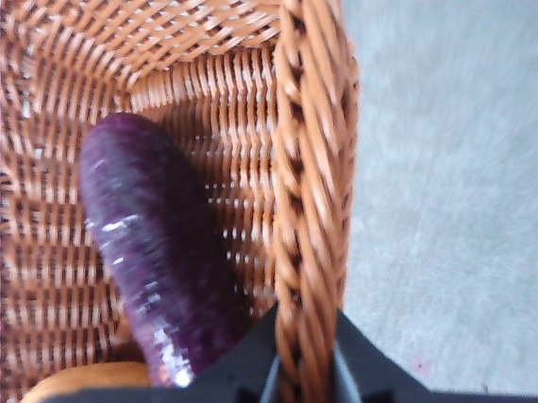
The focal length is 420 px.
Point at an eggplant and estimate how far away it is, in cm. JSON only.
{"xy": [152, 222], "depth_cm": 17.9}
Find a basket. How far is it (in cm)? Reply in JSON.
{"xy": [248, 80], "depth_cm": 20.0}
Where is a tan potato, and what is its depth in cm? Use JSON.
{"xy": [116, 373], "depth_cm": 20.8}
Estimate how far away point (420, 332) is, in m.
0.262
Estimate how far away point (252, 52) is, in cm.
19.8
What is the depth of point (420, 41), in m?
0.282
